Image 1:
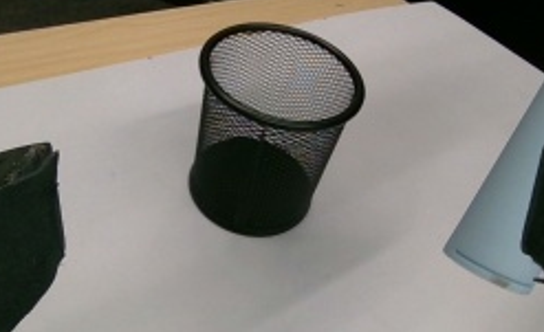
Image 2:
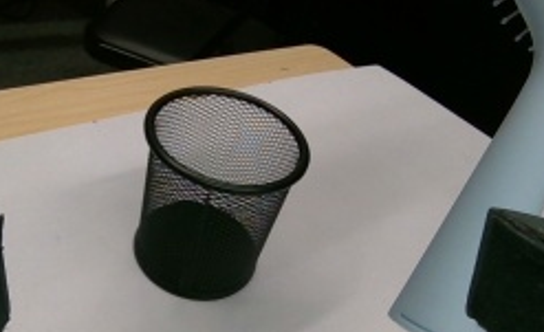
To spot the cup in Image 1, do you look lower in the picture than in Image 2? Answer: No
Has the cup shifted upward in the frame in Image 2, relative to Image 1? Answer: No
